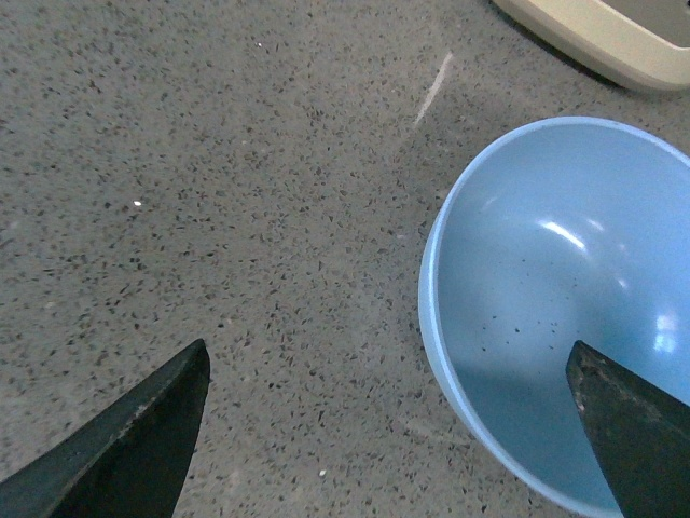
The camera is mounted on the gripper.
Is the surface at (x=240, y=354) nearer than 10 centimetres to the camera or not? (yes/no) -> no
